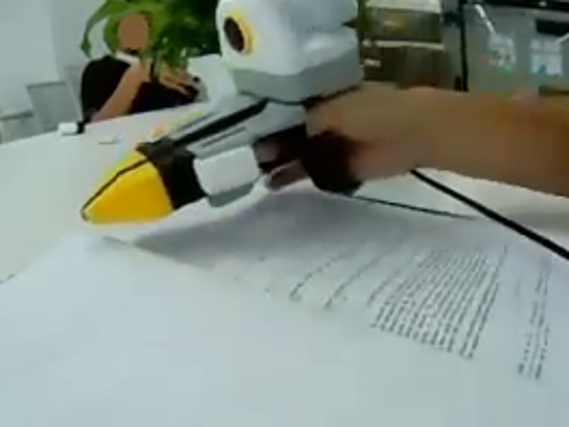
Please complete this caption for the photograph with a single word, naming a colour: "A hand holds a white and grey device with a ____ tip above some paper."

Yellow

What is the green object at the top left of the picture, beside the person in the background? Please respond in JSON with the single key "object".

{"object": "plant"}

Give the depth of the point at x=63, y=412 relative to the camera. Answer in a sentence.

In camera coordinates, the point at x=63, y=412 has a depth of 13.2cm.

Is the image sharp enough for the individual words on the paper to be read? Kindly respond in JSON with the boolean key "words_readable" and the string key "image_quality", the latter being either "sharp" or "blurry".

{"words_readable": false, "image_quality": "blurry"}

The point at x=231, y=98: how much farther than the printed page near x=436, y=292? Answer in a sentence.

From the viewpoint, the point at x=231, y=98 is farther than the printed page near x=436, y=292 by approximately 8.6cm.

